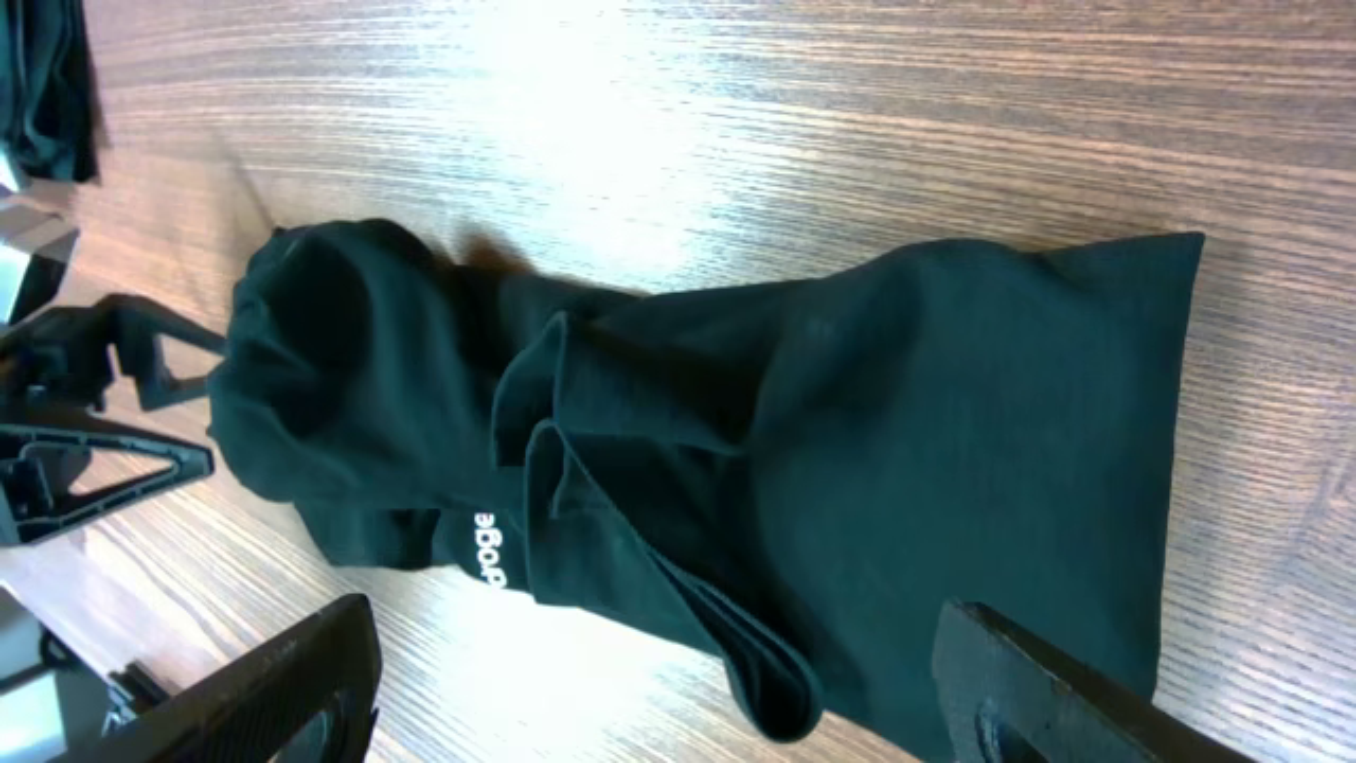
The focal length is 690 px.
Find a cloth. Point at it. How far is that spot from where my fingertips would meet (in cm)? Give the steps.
Where the fingertips would meet: pixel (670, 631), depth ≈ 9.5 cm
Cloth: pixel (774, 463), depth ≈ 22.7 cm
Ahead = object depth - fingertip depth = 22.7 - 9.5 = 13.2 cm
Right of the fingertips ≈ 3.4 cm
Down from the fingertips ≈ -0.7 cm
Distance = sqrt(ahead^2 + right^2 + down^2) = sqrt(13.2^2 + 3.4^2 + (-0.7)^2) = 13.6 cm
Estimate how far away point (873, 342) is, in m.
0.203
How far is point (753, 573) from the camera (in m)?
0.233
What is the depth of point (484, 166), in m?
0.289
